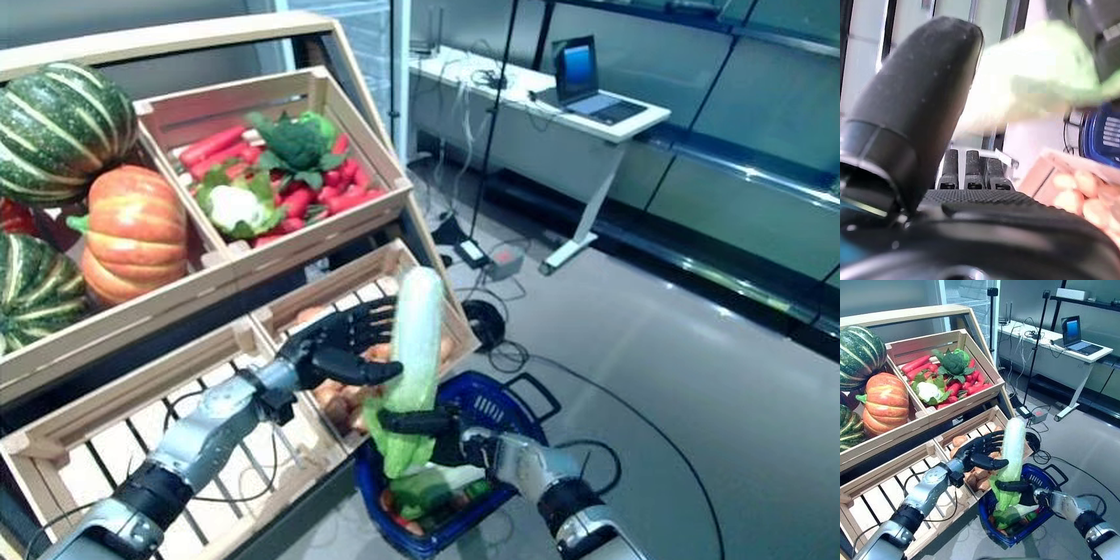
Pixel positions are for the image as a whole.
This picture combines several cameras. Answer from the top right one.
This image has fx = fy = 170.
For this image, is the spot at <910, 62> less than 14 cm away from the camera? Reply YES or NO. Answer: YES
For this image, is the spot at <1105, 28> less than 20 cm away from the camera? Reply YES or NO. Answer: YES
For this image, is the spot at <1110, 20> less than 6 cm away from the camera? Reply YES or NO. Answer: NO
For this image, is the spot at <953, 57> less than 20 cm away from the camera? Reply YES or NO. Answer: YES
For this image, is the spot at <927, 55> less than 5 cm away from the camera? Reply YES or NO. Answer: NO
